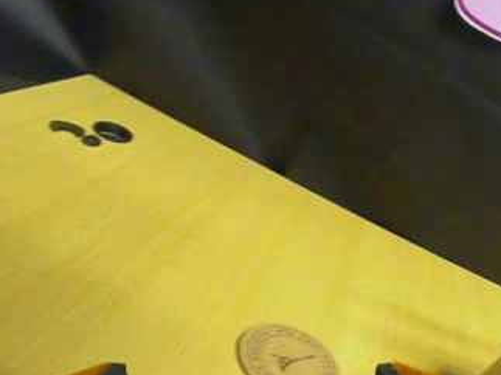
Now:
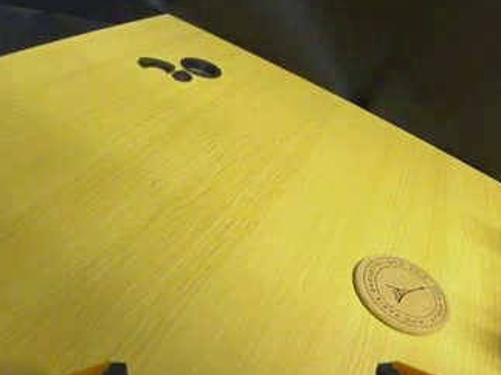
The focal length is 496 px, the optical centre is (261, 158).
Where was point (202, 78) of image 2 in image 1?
[112, 142]
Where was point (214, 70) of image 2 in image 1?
[126, 135]
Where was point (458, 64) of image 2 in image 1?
[369, 126]
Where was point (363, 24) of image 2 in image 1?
[274, 86]
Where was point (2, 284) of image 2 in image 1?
out of view
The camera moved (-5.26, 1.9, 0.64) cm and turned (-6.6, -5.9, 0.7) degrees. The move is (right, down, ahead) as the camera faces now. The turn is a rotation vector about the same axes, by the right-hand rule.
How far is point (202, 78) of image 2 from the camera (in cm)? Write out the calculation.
Same point in image 1: (112, 142)
Lens distortion: too large to triangulate
Estimated depth ≈ 59.4 cm
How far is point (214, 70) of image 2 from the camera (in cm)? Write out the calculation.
Same point in image 1: (126, 135)
Lens distortion: too large to triangulate
Estimated depth ≈ 62.4 cm
